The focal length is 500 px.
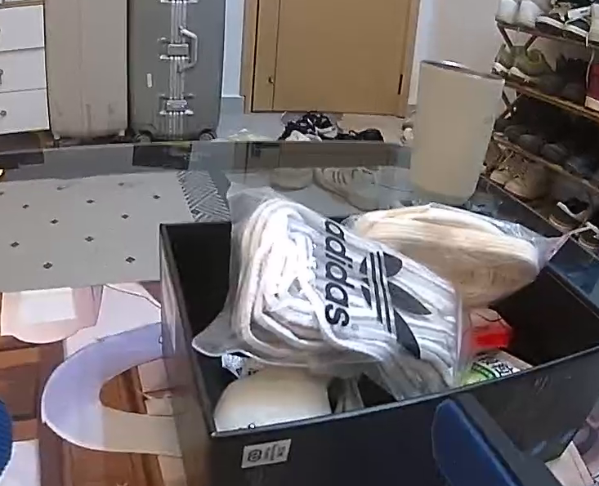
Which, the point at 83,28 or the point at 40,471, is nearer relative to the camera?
the point at 40,471

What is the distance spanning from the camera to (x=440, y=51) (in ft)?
7.903

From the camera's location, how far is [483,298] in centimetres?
22.0

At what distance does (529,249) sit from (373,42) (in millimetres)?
2484

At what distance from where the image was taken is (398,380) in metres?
0.151

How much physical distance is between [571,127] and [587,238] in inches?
16.76

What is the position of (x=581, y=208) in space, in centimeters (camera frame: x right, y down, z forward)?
(95.8, -11.7, 150.3)

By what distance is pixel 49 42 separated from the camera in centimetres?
149.3

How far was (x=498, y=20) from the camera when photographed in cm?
159.3

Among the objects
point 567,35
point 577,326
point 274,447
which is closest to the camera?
point 274,447

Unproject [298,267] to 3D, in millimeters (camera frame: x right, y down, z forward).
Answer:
(0, 7, 152)

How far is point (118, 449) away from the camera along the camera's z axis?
185mm

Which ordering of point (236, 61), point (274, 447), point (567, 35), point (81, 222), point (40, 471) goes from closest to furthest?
point (274, 447) < point (40, 471) < point (81, 222) < point (567, 35) < point (236, 61)

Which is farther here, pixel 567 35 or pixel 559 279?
pixel 567 35

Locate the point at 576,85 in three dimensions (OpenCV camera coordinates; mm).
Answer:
(925, -509, 1414)

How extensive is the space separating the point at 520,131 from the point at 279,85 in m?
1.200

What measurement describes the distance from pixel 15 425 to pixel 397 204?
1.222ft

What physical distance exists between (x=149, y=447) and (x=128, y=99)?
1742 millimetres

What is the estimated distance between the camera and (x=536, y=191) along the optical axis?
1748mm

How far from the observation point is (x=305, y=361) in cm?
14.4

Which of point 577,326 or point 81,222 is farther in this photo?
point 81,222

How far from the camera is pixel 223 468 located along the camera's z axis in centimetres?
12.1

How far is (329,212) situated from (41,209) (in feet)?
0.805
